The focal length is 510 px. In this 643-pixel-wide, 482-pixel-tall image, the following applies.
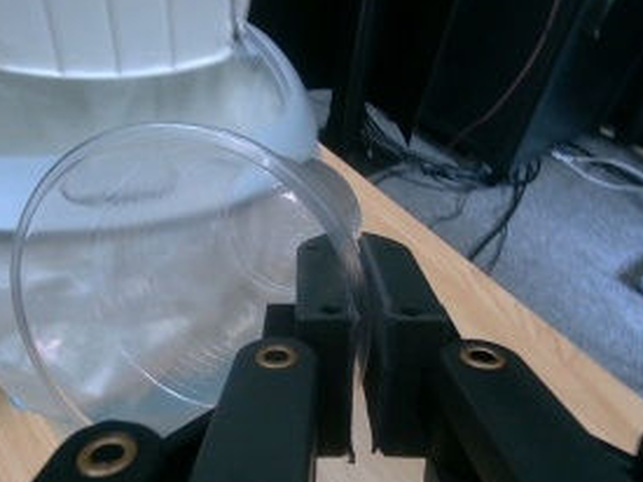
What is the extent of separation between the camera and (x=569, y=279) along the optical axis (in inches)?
56.80

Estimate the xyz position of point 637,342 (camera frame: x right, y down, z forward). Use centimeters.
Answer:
(79.1, 25.6, 130.0)

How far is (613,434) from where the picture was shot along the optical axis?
42.0cm

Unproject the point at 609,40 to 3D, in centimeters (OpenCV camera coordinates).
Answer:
(84.5, -58.9, 154.3)

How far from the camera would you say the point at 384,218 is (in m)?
0.590

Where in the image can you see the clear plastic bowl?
(155, 291)

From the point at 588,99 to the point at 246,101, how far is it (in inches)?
67.65

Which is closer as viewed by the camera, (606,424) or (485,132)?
(606,424)

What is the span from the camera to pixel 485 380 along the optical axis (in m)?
0.068

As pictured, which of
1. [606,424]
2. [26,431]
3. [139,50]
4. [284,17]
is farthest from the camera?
[284,17]

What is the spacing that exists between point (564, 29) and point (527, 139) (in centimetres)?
35.0

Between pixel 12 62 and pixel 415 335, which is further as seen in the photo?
pixel 12 62

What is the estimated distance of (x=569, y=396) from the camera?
0.443 metres

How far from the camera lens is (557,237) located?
157.6 cm

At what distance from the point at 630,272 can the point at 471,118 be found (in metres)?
0.646

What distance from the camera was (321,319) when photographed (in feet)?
0.257

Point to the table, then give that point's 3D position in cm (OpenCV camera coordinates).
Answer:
(506, 314), at (18.0, 7.2, 50.3)

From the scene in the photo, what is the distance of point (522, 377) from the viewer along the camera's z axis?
6.9 cm

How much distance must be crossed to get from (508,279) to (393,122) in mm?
637
